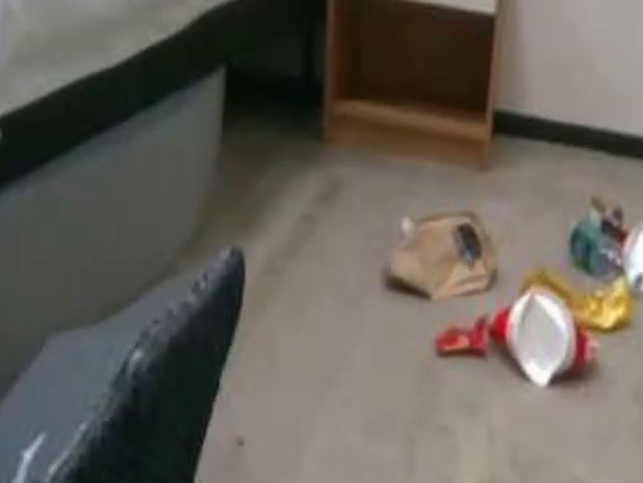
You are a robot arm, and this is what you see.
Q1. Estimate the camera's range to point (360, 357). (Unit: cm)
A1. 101.4 cm

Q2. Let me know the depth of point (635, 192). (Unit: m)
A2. 1.700 m

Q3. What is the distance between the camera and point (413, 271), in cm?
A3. 116.9 cm

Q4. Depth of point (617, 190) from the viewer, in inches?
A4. 66.4 in

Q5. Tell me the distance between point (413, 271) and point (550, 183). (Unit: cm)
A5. 65.0 cm

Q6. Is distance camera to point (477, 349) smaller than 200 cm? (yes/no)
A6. yes

